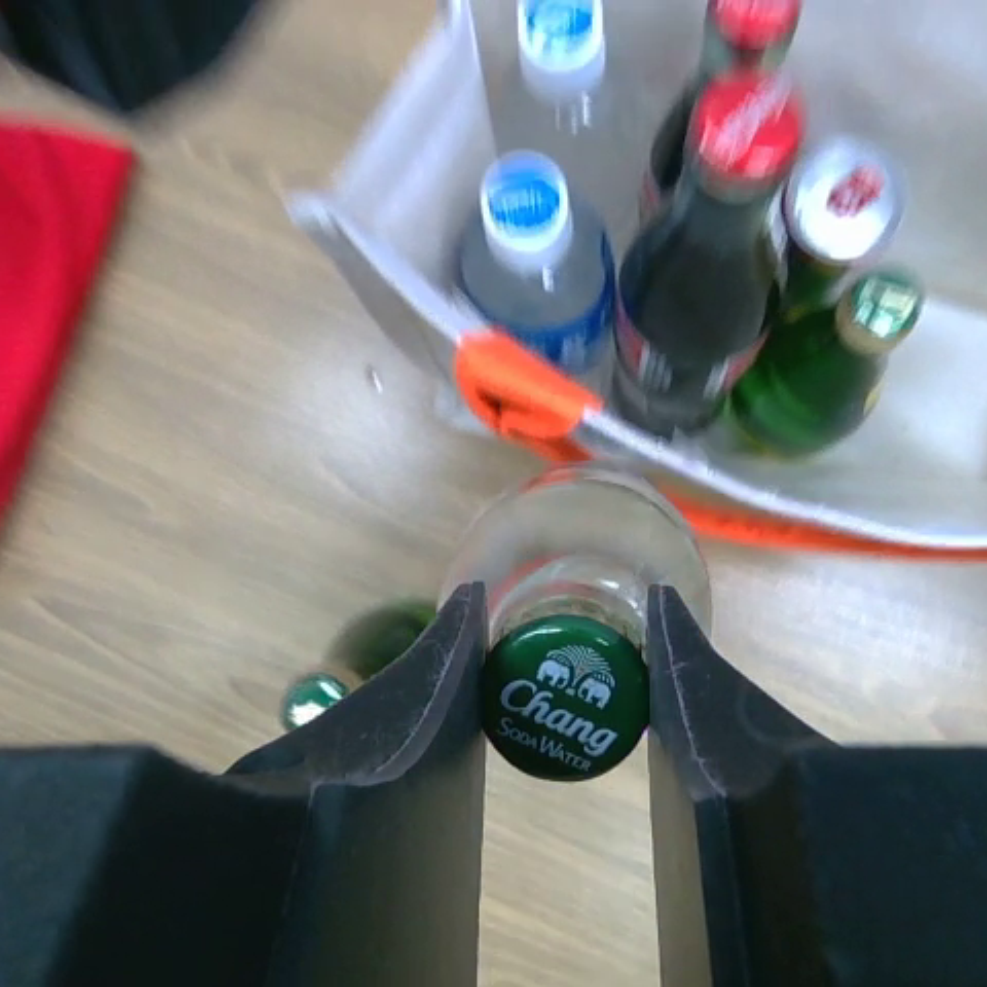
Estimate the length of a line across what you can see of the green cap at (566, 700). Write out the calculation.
Real size: about 2.6 cm
Opposite edges: (566, 613), (566, 780)
Size in the image = 780 - 613 = 167 px
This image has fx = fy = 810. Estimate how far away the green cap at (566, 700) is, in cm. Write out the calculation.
Distance = focal length * real size / size in the image = 810 * 2.6 / 167 = 12.6 cm
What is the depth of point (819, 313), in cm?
32.8
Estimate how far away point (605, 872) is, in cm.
44.6
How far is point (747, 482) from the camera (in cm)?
46.0
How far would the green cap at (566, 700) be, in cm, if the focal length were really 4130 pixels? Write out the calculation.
Distance = focal length * real size / size in the image = 4130 * 2.6 / 167 = 64.3 cm
